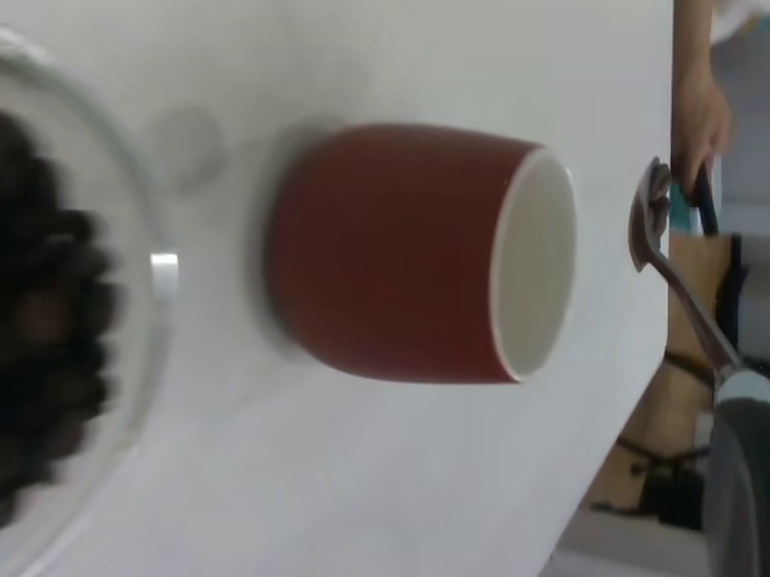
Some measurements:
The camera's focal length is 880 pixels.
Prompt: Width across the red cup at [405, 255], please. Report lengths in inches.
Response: 4.4 inches.

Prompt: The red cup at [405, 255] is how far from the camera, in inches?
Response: 10.7 inches.

